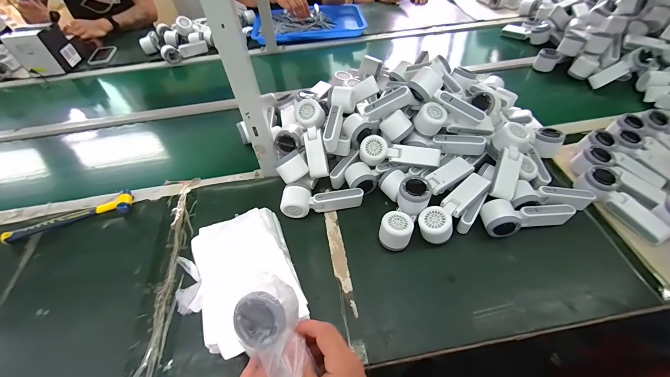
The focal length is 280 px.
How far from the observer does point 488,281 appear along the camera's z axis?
50.3cm

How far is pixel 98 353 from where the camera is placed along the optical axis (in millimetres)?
455

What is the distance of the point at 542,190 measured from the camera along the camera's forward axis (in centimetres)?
56.4

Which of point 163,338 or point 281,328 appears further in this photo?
point 163,338

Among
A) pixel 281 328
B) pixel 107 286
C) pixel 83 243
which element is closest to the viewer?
pixel 281 328

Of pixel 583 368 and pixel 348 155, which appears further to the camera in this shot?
pixel 583 368

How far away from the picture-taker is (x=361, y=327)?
45.6 cm

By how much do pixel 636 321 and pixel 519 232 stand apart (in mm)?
579

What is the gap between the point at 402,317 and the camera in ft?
1.546

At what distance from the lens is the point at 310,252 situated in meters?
0.547

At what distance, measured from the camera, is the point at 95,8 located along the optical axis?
1.331 meters

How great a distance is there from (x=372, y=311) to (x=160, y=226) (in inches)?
18.50

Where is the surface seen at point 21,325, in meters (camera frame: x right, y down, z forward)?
(-0.546, 0.239, 0.496)

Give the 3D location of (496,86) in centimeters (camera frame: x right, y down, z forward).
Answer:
(45.1, -28.4, 79.3)

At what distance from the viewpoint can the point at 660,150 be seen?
24.16 inches

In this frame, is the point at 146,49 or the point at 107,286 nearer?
the point at 107,286

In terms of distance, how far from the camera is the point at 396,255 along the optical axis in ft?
1.758

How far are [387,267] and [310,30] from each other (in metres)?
1.045

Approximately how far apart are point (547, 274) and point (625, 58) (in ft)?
2.479

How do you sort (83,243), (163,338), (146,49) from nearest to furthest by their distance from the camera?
1. (163,338)
2. (83,243)
3. (146,49)

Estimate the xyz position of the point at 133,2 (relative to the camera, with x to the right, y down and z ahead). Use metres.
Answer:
(-0.942, -0.870, 1.332)

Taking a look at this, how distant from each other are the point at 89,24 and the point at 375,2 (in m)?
1.290

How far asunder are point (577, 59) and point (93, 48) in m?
1.818
